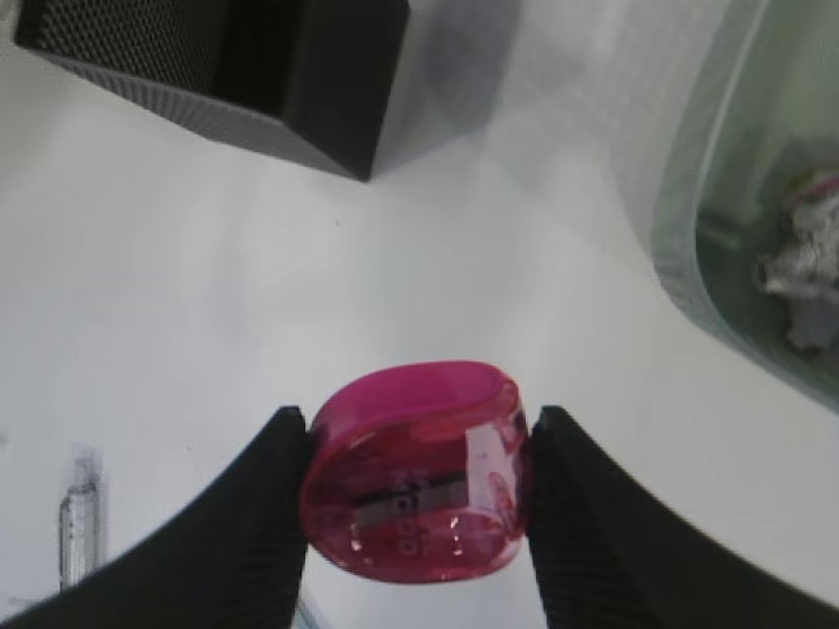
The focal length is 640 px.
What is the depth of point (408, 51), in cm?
25.8
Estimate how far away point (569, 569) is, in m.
0.091
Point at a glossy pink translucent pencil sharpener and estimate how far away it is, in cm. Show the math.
Location: (414, 494)
Edges: (308, 472), (531, 472)
Size in pixels = 531 - 308 = 223 px
True size ≈ 3.8 cm
Depth = focal length · true size / size in pixels = 640 · 3.8 / 223 = 10.9 cm
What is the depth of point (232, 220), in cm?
26.9
